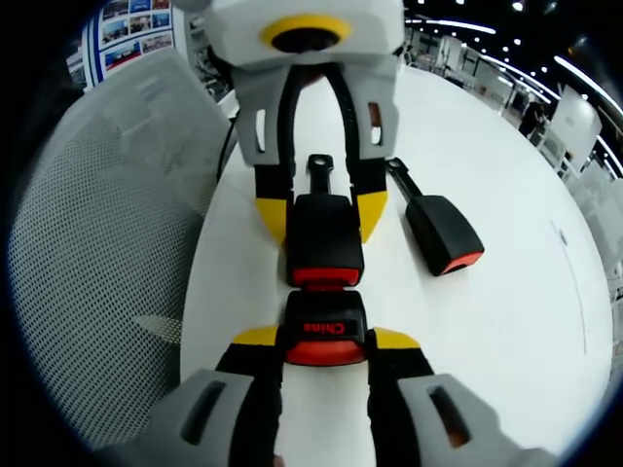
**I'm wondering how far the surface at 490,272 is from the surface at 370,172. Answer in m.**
0.164 m

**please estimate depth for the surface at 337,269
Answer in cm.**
12.2 cm

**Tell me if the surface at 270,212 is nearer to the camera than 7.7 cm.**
No

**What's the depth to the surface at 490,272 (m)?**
0.151 m

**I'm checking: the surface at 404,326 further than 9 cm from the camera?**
Yes

